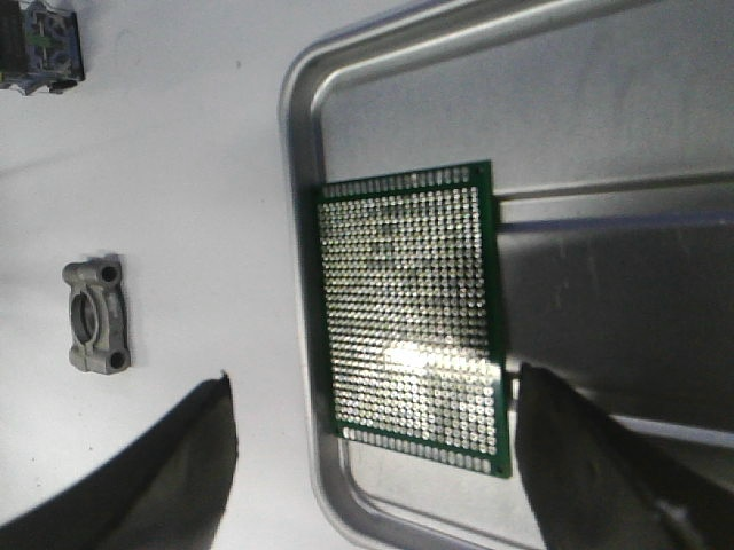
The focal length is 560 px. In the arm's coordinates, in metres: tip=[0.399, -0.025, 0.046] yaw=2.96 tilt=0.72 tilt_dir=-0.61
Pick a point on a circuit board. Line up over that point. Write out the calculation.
Circuit board: at (411, 266)
Spot straight below the gripper: (467, 374)
Error right in the picture ≈ -0.016 m
Error up in the picture ≈ 0.028 m
Picture right, in the arm's axes = (cos(yaw), sin(yaw)) = (cos(2.96), sin(2.96)) = (-0.984, 0.181)
Picture up, in the arm's axes = (-sin(yaw), cos(yaw)) = (-0.181, -0.984)
Move = error right × picture right + error up × picture up = -0.016 × (-0.984, 0.181) + 0.028 × (-0.181, -0.984) = (0.011, -0.030) m
Goal = tip + move = (0.399, -0.025) + (0.011, -0.030) = (0.410, -0.055) m
Distance to move = √(0.011² + (-0.030)²) = 0.032 m
Lined up to begin with (within 0.02 m)? 0.032 ≥ 0.02, so no
